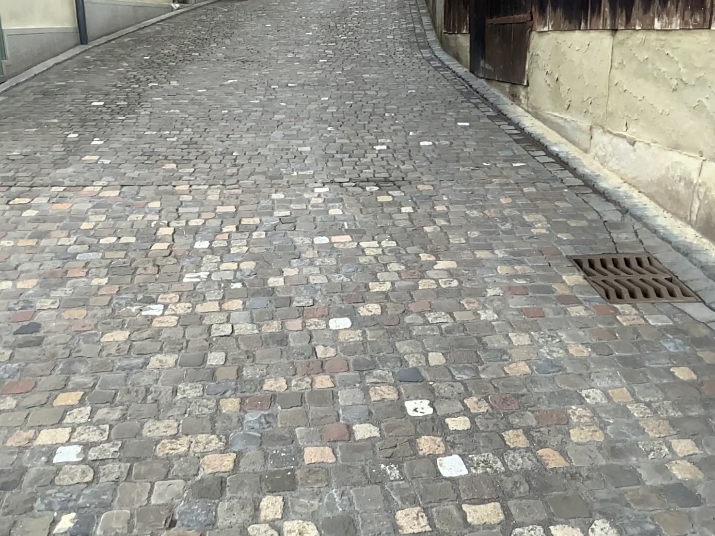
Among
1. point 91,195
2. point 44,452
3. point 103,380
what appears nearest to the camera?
point 44,452

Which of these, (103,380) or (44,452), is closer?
(44,452)

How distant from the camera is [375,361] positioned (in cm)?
279

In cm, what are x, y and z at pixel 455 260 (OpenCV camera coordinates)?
(46, -4, 362)

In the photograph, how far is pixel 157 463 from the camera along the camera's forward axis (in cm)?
225

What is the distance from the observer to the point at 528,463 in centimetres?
225

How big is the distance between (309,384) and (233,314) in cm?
63

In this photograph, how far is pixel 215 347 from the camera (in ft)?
9.53

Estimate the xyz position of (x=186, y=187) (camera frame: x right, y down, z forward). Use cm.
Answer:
(-102, -48, 456)

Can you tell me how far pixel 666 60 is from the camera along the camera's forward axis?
3962 mm

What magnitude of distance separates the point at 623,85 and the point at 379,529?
11.1 feet

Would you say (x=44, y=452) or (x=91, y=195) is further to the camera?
(x=91, y=195)

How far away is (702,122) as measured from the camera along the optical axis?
12.0 ft

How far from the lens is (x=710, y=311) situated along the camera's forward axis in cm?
316

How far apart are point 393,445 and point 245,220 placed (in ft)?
6.70

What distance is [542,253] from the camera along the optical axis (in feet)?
12.2

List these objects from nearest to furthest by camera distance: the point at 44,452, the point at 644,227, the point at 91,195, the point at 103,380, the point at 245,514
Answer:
the point at 245,514 < the point at 44,452 < the point at 103,380 < the point at 644,227 < the point at 91,195

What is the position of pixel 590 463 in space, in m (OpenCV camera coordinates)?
(0.66, 0.56, 2.25)

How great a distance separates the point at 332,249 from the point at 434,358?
1.10 meters

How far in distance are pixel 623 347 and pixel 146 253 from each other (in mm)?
2179

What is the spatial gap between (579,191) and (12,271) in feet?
10.3

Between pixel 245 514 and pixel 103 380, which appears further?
pixel 103 380

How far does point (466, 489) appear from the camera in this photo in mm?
2151
